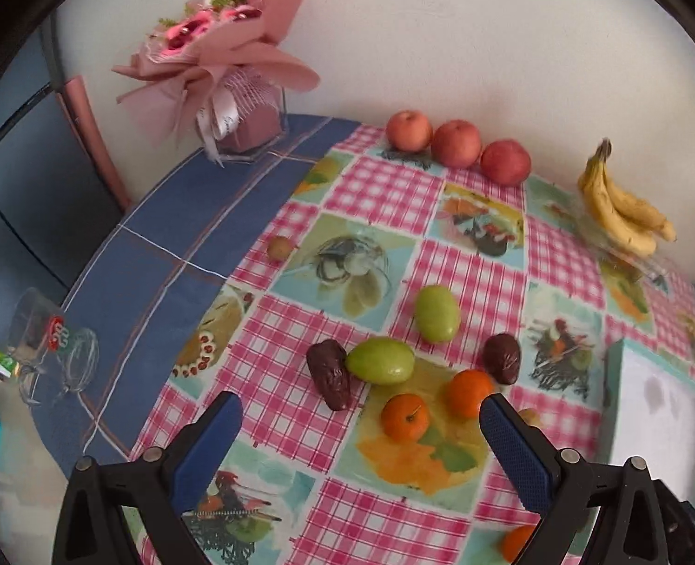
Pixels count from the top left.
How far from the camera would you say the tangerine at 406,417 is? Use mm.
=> The camera is 176 millimetres from the tangerine at 406,417.
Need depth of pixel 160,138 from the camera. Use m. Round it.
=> The camera is 0.29 metres from pixel 160,138.
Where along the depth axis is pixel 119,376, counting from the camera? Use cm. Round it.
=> The camera is 22 centimetres from pixel 119,376.
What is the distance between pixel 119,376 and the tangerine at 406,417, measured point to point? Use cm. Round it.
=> That's roughly 29 centimetres.
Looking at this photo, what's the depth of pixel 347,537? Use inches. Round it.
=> 6 inches.
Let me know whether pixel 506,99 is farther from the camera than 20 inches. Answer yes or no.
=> no
